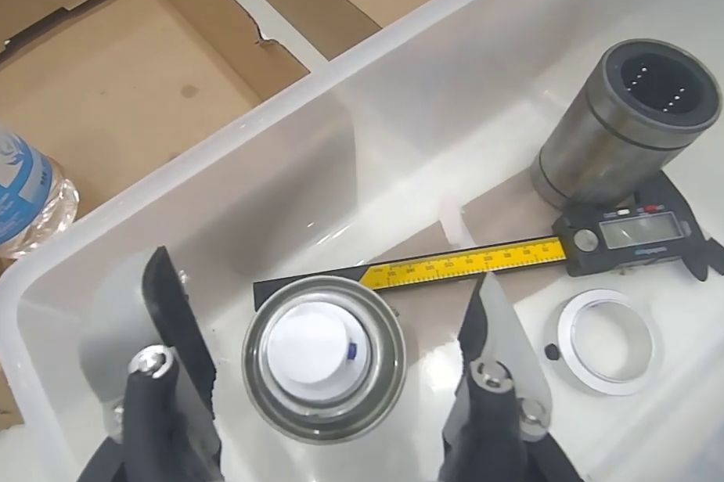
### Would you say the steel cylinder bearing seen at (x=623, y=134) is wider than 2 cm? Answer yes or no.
Yes

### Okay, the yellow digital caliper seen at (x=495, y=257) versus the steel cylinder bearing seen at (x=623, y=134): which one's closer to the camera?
The yellow digital caliper seen at (x=495, y=257) and the steel cylinder bearing seen at (x=623, y=134) differ in depth, and the closer of them is the steel cylinder bearing.

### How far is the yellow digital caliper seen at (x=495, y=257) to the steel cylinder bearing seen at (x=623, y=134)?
From the yellow digital caliper seen at (x=495, y=257) to the steel cylinder bearing seen at (x=623, y=134) it is 7.4 cm.

